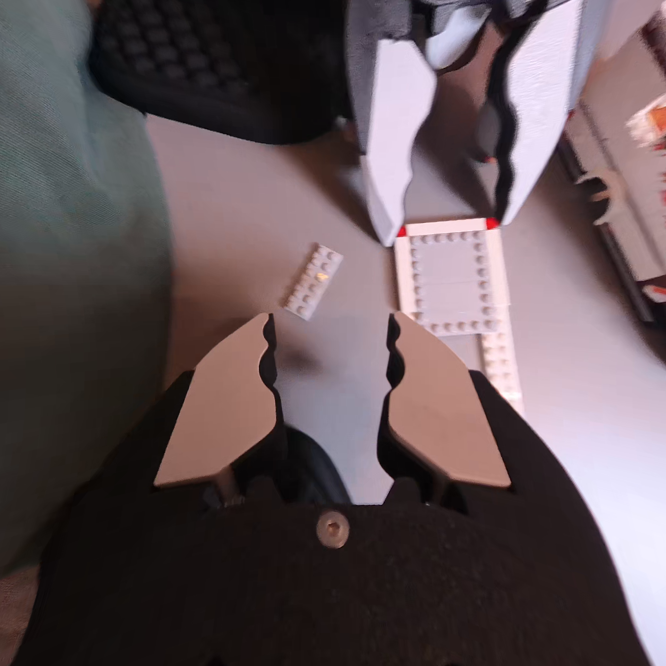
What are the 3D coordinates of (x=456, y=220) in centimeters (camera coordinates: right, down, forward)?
(7.9, -7.2, 17.8)

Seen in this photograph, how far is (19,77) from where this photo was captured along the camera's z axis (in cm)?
11.8

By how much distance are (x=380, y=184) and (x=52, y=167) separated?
15.3cm

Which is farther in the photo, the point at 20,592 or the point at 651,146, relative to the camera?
the point at 20,592

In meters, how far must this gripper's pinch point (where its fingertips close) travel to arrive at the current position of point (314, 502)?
0.10

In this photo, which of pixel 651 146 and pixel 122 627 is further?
pixel 651 146

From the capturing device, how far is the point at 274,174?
192 millimetres

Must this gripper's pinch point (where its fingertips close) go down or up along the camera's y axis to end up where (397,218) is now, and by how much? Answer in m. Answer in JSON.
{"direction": "up", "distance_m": 0.057}

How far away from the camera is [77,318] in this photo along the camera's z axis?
0.13 m

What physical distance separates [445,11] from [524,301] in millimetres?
146

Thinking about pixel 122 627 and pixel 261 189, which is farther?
pixel 261 189

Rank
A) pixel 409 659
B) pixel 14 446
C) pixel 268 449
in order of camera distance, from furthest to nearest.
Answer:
pixel 14 446 > pixel 268 449 > pixel 409 659

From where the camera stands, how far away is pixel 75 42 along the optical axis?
0.16 meters

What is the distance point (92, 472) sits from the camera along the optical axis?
0.484ft

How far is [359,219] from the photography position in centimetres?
18.6

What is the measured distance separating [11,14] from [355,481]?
10.90 inches

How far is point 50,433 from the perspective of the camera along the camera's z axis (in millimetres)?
117

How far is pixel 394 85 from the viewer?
0.12 metres

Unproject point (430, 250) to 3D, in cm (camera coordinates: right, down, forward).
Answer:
(6.2, -5.3, 17.8)

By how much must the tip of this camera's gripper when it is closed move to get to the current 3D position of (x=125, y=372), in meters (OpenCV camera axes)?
(-0.115, 0.030, 0.011)

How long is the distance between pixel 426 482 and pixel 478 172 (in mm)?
199

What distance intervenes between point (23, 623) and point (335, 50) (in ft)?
1.32

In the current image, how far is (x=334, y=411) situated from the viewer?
175mm

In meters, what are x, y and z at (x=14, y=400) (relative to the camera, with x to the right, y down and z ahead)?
(-0.118, 0.025, 0.103)

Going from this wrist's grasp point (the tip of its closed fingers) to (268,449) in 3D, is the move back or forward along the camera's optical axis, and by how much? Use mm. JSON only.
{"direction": "back", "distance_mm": 75}

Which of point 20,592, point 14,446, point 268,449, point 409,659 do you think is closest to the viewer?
point 409,659

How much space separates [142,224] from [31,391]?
0.369 ft
